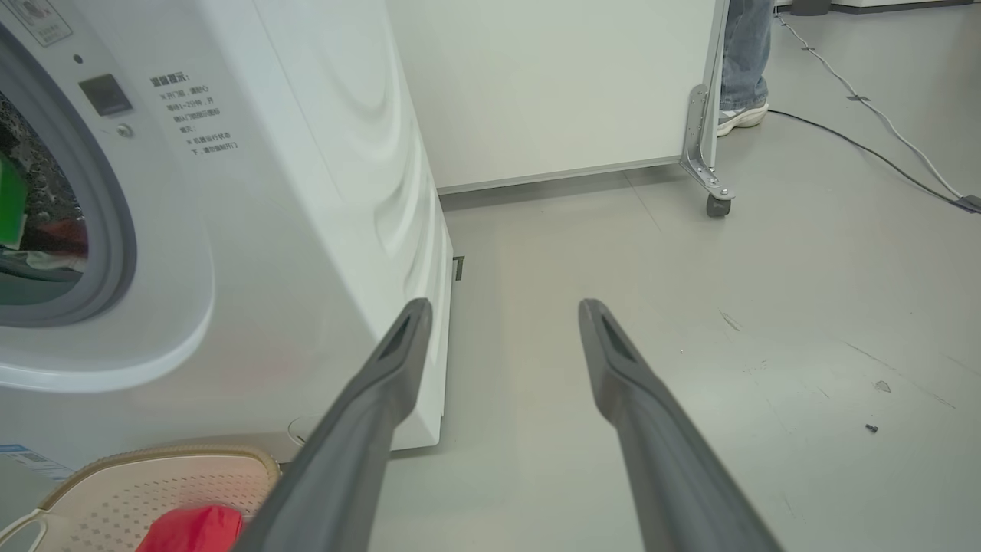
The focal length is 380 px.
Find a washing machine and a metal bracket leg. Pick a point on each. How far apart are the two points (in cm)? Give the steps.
Washing machine: at (230, 250), depth ≈ 26.4 cm
Metal bracket leg: at (693, 163), depth ≈ 85.6 cm
Gap across the image ≈ 70.9 cm
Depth gap = 85.6 − 26.4 = 59.2 cm
Total distance = √(gap across the image² + depth gap²) = √(70.9² + 59.2²) = 92.4 cm
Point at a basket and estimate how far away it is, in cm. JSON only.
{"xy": [96, 514], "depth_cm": 39.5}
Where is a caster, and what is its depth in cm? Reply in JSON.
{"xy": [716, 205], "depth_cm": 77.5}
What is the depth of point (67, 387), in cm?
36.2
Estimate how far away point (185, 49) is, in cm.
18.5
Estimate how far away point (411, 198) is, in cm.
53.8
